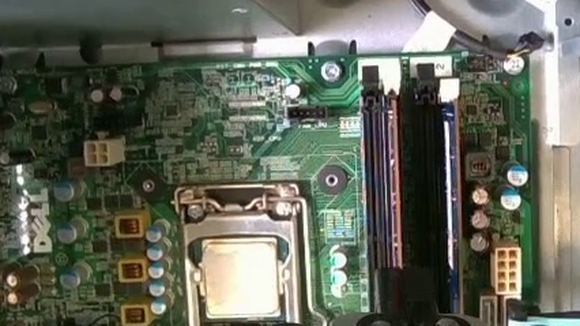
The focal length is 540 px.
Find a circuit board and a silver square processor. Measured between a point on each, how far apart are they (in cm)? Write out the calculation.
Circuit board: pixel (85, 194), depth ≈ 22.0 cm
Silver square processor: pixel (240, 266), depth ≈ 21.5 cm
Offset in the image plane ≈ 7.1 cm
Depth offset = 22.0 - 21.5 = 0.5 cm
Distance = sqrt(offset in the image plane^2 + depth offset^2) = sqrt(7.1^2 + 0.5^2) = 7.1 cm
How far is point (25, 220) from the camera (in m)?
0.22
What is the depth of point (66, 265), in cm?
22.2
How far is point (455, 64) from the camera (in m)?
0.21
